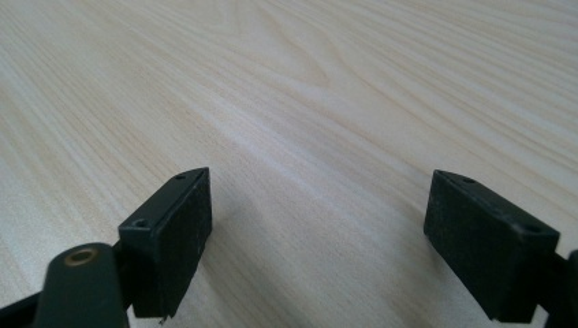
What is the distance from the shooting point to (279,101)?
5.30 inches

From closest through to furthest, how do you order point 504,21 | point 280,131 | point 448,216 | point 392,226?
point 448,216
point 392,226
point 280,131
point 504,21

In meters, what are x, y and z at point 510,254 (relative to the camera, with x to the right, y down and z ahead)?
(0.046, 0.019, 0.062)

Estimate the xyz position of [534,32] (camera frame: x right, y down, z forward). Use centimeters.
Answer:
(13.2, -7.1, 15.7)

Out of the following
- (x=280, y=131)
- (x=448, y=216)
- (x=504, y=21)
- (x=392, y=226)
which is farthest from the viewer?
(x=504, y=21)

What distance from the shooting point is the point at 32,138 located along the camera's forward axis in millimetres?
126

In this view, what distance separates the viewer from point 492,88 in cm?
13.8

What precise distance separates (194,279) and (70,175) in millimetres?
68

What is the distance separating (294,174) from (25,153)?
0.112m

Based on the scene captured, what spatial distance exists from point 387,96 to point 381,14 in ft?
0.200

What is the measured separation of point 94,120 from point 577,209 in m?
0.196

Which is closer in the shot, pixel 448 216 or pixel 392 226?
pixel 448 216

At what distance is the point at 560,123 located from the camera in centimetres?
12.7

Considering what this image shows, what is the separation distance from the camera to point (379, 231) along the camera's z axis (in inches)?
4.15

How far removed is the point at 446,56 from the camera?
0.149 m

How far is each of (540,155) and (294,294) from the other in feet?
0.372

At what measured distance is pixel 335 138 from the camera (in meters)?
0.124

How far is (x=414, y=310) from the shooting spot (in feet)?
0.304

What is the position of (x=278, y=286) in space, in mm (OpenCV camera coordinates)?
(-4, 40, 96)

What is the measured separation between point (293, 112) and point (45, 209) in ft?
0.337

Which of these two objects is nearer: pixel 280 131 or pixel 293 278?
pixel 293 278

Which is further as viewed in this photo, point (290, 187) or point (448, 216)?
point (290, 187)

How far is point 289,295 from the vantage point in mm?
95
